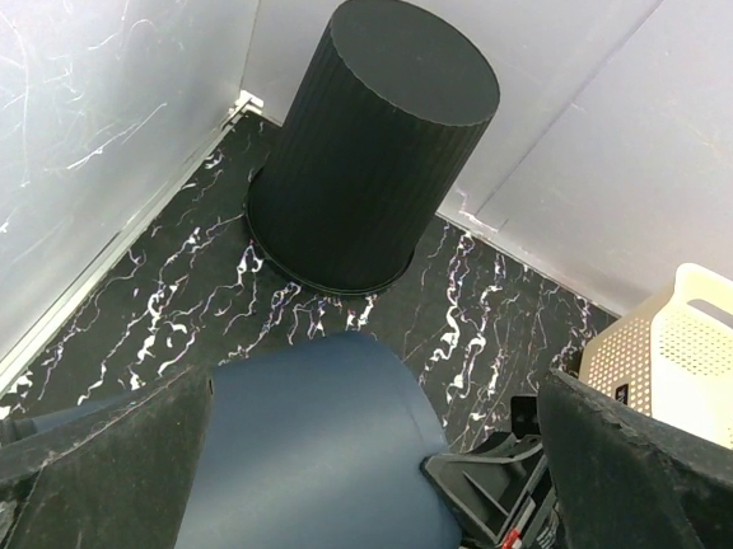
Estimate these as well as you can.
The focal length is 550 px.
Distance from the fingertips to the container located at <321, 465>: 0.224 m.
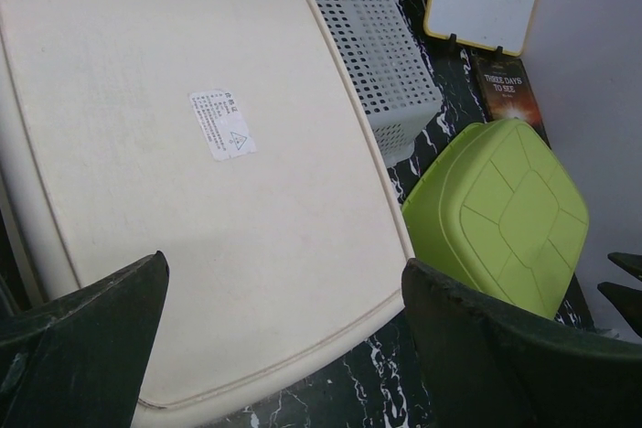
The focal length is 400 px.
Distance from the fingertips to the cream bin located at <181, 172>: 0.109 m.
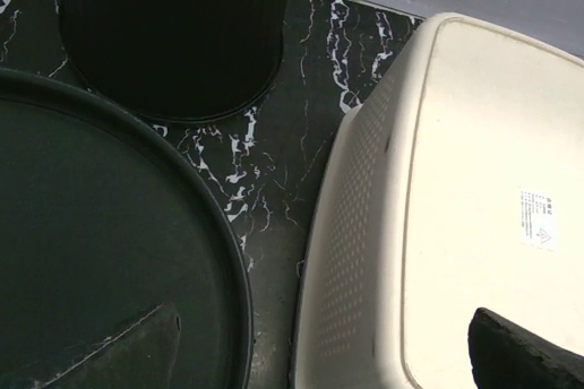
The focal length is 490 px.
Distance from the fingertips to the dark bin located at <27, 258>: 0.137 m.
